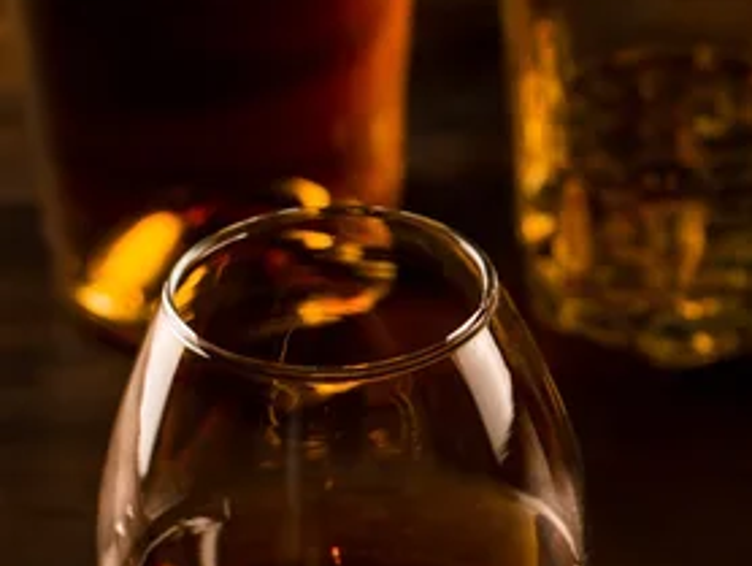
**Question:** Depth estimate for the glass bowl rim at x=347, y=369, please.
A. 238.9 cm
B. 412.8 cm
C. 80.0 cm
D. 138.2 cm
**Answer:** C. 80.0 cm

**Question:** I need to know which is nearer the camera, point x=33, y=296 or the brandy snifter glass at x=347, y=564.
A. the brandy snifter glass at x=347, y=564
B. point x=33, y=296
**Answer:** A. the brandy snifter glass at x=347, y=564

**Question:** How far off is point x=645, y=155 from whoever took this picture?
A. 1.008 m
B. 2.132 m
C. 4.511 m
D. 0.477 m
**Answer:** A. 1.008 m

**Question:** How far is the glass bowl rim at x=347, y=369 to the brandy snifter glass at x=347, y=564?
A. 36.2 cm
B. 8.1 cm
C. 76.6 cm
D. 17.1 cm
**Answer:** B. 8.1 cm

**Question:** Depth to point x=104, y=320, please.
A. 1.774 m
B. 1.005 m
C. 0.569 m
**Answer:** B. 1.005 m

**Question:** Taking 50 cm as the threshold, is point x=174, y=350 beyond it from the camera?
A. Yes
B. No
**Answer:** A. Yes

